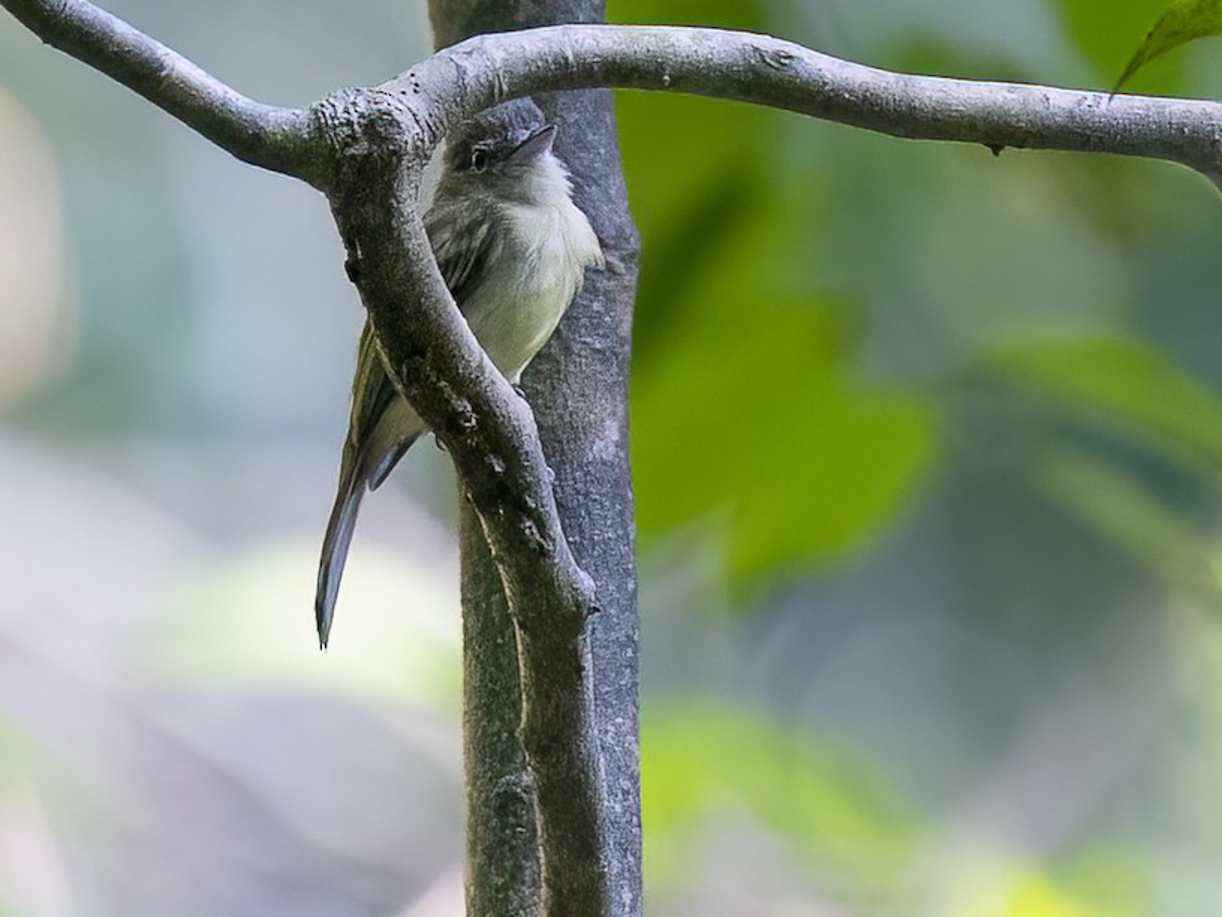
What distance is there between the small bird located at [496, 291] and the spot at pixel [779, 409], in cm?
7.9 cm.
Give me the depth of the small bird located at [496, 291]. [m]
0.600 m.
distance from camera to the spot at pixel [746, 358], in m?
0.570 m.
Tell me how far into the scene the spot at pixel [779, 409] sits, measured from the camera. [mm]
573 mm.
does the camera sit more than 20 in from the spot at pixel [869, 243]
Yes.
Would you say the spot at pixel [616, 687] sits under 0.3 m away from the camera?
No.
